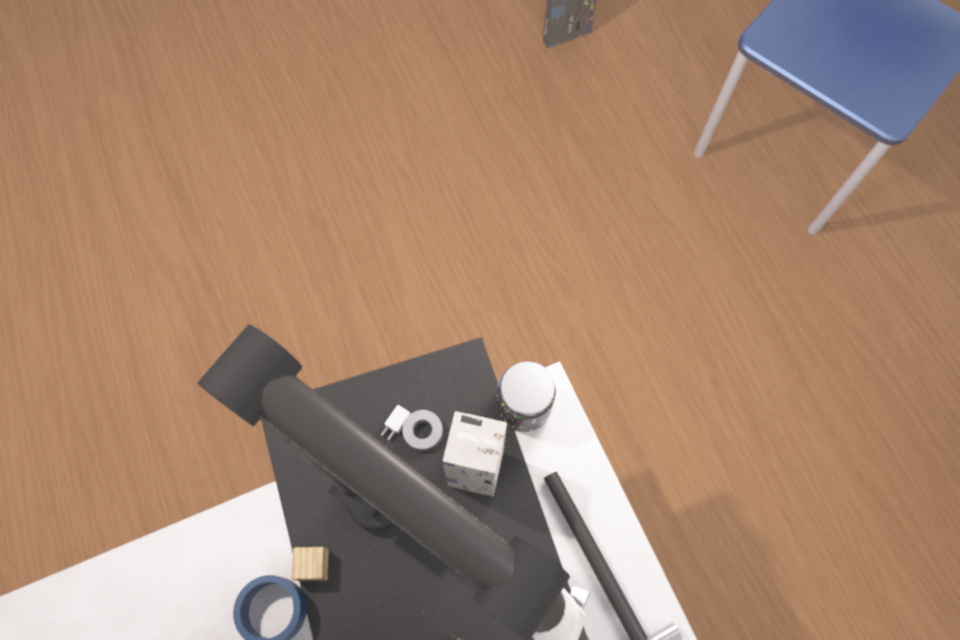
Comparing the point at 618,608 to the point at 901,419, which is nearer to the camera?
the point at 618,608

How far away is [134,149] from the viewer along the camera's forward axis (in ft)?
7.494

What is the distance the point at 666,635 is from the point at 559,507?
234 millimetres

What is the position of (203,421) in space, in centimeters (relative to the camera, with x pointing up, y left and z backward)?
(-25.4, 69.1, -199.5)

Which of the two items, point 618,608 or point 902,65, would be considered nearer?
point 618,608

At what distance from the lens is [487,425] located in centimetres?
108.7

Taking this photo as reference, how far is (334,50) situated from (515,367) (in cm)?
157.1

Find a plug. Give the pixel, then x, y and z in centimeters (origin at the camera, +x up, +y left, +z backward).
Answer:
(396, 420), at (-16.0, 13.3, -127.3)

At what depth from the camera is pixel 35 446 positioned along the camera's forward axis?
197.3cm

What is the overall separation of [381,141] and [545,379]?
4.273 feet

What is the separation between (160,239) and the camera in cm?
218.0

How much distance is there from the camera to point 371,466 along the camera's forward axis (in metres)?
0.764

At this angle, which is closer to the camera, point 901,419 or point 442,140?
point 901,419

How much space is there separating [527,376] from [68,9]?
2.120 m

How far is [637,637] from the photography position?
1150 mm

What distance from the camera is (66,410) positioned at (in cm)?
200.6

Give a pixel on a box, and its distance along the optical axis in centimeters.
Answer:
(474, 453), 107.3 centimeters

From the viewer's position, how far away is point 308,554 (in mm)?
1172

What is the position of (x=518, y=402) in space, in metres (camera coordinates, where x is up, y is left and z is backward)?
(-0.123, -0.057, -1.191)
